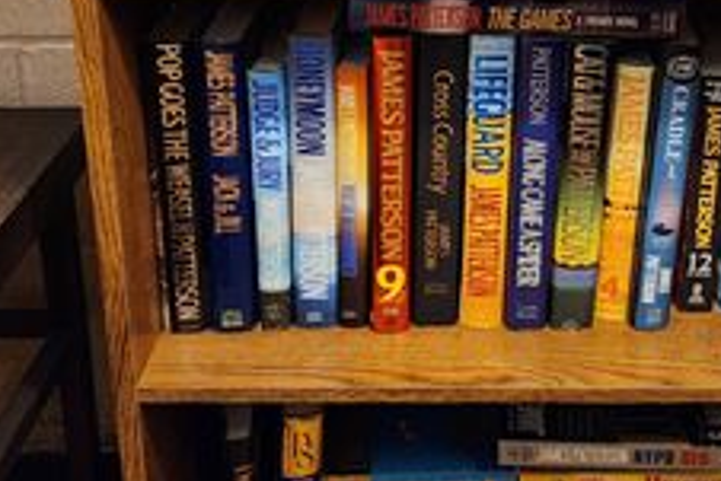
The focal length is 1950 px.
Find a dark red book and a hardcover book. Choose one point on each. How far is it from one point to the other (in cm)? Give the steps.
Dark red book: pixel (393, 183), depth: about 147.5 cm
Hardcover book: pixel (231, 160), depth: about 146.2 cm
Difference in the image plane: about 12.3 cm
Depth difference = 147.5 - 146.2 = 1.3 cm
Total distance = sqrt(difference in the image plane^2 + depth difference^2) = sqrt(12.3^2 + 1.3^2) = 12.4 cm
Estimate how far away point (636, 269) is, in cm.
150.6
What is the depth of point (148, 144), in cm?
147.1
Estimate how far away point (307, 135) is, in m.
1.459
